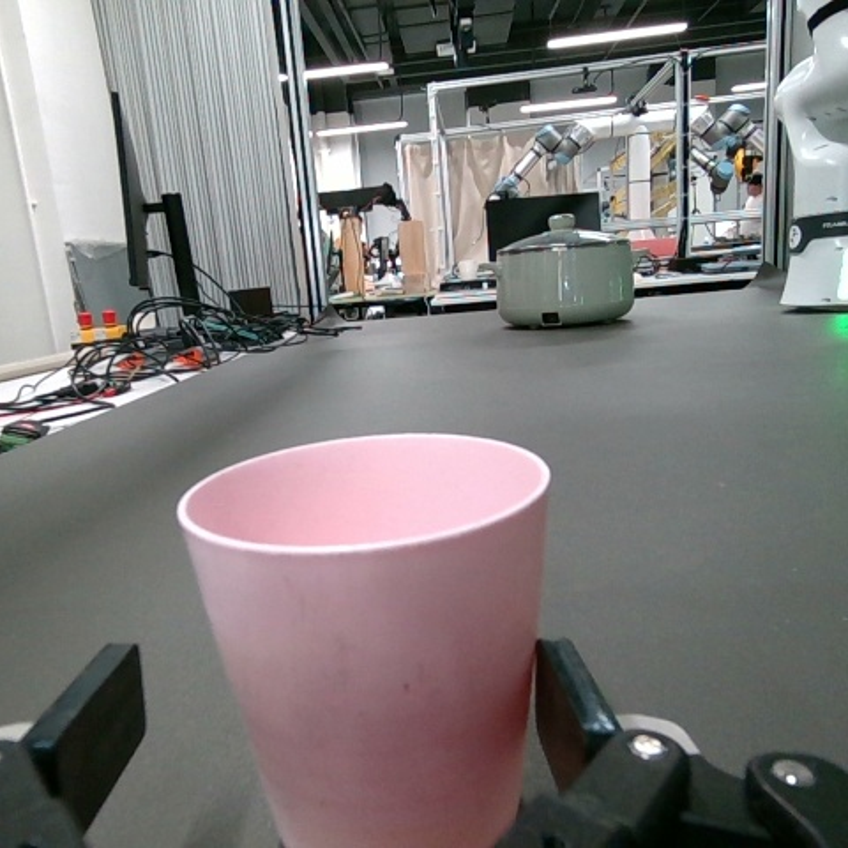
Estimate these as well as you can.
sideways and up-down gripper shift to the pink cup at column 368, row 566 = right 0 inches, up 2 inches
